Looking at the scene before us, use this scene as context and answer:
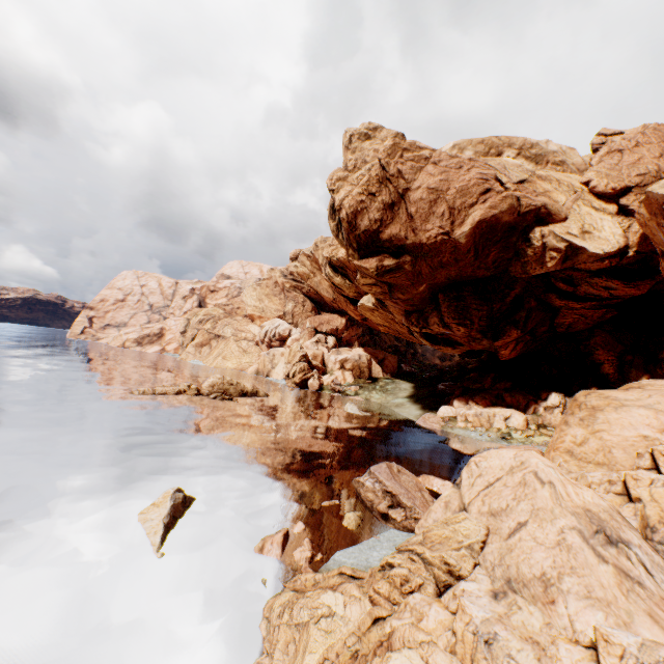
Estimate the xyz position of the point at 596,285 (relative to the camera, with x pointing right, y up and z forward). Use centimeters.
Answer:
(2858, 500, 3594)

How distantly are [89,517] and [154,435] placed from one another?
37.5 feet

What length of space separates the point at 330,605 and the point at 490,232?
1377 inches

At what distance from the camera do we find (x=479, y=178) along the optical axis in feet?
110

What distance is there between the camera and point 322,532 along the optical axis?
14.6 metres

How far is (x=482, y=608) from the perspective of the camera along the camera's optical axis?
6.45 m

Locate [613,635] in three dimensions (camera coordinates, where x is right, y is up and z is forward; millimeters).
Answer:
(4627, -4984, 5453)

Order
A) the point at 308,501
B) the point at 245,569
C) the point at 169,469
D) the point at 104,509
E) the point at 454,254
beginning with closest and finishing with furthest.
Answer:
the point at 245,569 < the point at 104,509 < the point at 308,501 < the point at 169,469 < the point at 454,254

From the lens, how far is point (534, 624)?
6.29 meters

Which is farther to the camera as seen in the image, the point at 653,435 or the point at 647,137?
the point at 647,137

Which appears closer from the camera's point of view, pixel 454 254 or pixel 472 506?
pixel 472 506

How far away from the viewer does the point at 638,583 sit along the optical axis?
6027 millimetres

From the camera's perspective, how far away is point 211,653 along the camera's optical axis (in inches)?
330

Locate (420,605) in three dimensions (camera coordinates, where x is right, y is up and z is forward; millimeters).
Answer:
(1904, -5867, 7125)

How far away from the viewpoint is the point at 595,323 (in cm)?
4394

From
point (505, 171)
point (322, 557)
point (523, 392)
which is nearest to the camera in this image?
point (322, 557)

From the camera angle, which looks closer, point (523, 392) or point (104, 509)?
point (104, 509)

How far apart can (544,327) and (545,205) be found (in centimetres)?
1603

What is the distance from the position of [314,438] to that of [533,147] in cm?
4693

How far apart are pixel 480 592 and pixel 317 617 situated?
3.63m

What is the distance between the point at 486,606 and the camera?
21.4 feet

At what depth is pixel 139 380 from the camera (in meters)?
46.4

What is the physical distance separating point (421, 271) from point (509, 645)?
117ft
